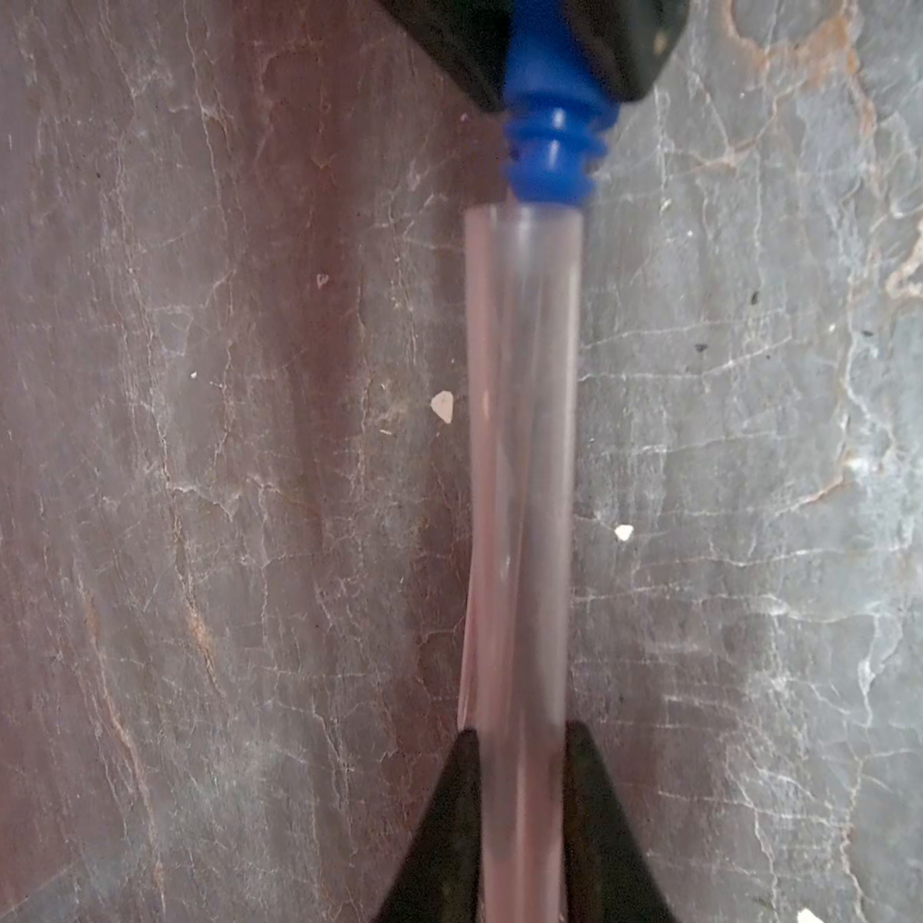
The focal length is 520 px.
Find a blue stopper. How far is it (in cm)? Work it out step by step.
Position in the image: (561, 110)
Edges: (506, 103), (617, 103)
Size in pixels = 617 - 506 = 111 px
True size ≈ 1.4 cm
Distance from the camera = focal length · true size / size in pixels = 520 · 1.4 / 111 = 6.6 cm
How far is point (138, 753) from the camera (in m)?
0.281
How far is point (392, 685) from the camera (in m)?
0.184
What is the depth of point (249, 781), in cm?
23.5
